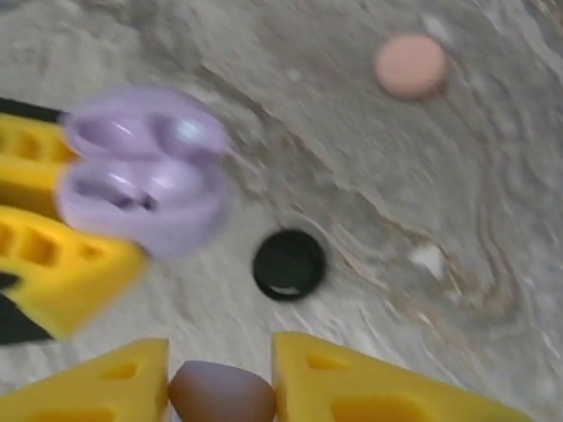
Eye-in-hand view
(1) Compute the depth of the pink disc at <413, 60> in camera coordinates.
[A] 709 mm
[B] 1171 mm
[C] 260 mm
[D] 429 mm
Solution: [D] 429 mm
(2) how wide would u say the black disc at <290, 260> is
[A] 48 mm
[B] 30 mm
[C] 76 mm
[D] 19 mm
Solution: [A] 48 mm
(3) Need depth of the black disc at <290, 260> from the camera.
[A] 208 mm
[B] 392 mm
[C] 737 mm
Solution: [B] 392 mm
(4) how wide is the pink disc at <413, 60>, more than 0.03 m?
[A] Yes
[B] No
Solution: [A] Yes
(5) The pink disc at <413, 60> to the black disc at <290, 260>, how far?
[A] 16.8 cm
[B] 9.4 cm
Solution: [A] 16.8 cm
